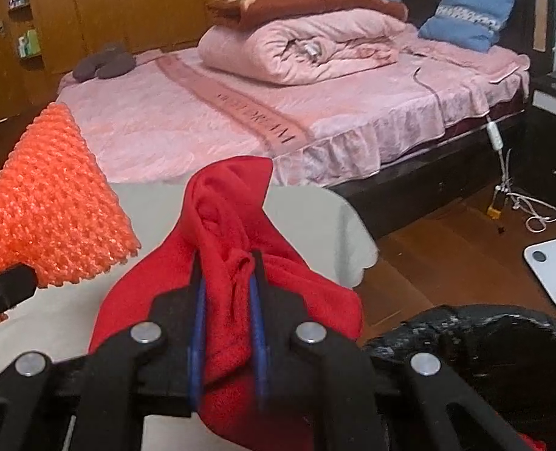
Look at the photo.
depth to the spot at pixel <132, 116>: 1.081 m
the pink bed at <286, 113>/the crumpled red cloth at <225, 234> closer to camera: The crumpled red cloth
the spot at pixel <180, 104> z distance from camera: 1.138 m
